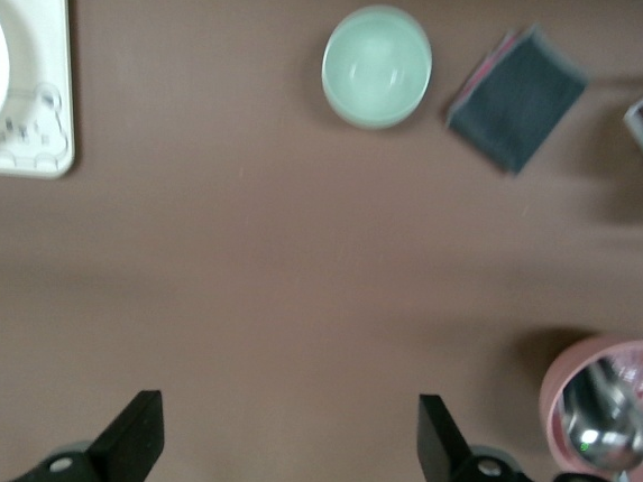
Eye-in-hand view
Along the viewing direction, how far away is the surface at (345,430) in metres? 0.626 m
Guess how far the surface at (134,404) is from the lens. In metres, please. 0.137 m
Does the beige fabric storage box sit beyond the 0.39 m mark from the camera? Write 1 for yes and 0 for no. I'd need a view that shows the beige fabric storage box, and this one doesn't.
